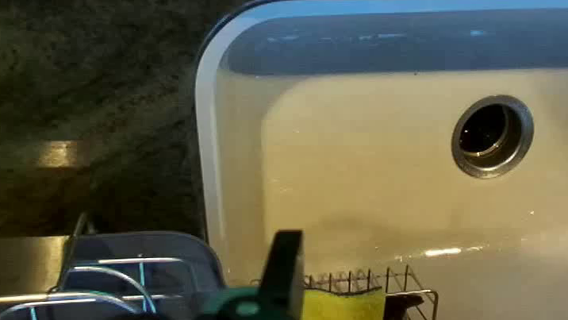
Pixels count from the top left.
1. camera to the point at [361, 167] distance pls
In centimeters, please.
Approximately 71.2 cm.
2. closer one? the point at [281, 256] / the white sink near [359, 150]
Should be the point at [281, 256].
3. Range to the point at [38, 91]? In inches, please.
I'd estimate 16.4 in.
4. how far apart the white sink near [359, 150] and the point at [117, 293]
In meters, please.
They're about 0.352 m apart.
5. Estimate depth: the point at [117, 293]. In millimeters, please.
I'd say 449 mm.
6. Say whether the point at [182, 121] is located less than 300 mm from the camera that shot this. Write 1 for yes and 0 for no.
0
